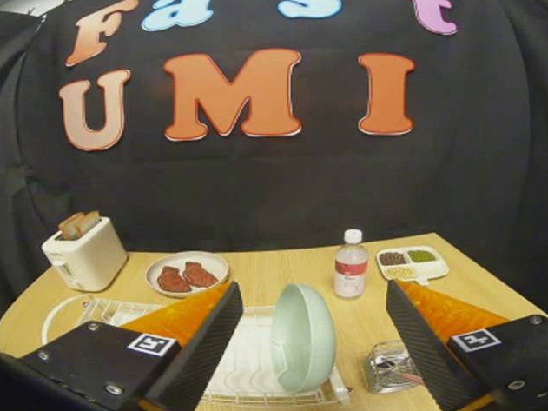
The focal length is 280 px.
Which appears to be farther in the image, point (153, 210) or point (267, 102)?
point (153, 210)

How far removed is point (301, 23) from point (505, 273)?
118.4 cm

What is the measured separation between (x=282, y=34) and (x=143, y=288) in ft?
2.511

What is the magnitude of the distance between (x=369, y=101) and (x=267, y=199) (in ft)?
1.337

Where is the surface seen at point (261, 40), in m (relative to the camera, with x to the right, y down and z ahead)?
(-0.042, -0.466, 0.594)

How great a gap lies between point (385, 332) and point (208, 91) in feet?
2.349

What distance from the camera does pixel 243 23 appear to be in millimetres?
574

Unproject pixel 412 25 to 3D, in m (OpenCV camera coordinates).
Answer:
(0.368, -0.566, 0.559)

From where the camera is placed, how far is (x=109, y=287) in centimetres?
56.3

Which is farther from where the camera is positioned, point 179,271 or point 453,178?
point 453,178

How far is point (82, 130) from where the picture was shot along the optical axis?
0.682 m

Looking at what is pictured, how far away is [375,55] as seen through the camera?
605 millimetres

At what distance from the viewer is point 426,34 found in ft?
1.862

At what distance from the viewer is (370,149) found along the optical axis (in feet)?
2.339

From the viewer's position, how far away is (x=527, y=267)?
0.679m

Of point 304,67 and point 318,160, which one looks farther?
point 318,160

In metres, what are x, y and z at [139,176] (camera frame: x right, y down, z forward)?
(-0.387, -0.088, 0.748)

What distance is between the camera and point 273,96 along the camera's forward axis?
0.659 meters

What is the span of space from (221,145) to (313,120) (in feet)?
0.821

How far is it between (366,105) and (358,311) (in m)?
0.563

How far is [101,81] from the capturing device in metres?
0.624
